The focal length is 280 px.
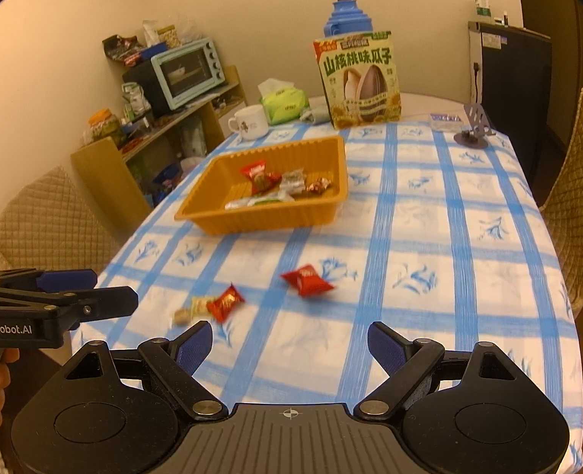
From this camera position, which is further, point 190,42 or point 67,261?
point 190,42

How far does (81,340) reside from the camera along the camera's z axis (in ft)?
1.218

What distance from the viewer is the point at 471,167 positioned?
0.476m

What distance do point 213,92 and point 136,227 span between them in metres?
0.803

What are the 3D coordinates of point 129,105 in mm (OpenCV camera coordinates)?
(-813, -681, 1167)

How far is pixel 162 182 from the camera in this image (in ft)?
4.246

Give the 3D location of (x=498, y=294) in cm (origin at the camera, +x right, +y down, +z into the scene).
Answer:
(25.7, 6.6, 27.9)

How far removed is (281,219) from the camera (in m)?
0.432

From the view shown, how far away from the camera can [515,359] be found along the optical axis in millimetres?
216

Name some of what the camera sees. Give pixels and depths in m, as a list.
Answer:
- red packet (307, 280): 0.330 m
- small red candy (225, 302): 0.349 m
- orange tray (268, 226): 0.451 m

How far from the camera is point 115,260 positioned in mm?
517

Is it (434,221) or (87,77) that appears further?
(87,77)

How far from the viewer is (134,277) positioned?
458 mm

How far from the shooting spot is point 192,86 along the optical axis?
1.256 meters

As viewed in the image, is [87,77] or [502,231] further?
[87,77]

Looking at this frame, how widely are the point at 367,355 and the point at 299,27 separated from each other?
1453 mm

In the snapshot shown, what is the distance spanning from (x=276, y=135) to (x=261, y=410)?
0.789 m

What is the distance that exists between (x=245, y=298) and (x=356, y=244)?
0.560ft
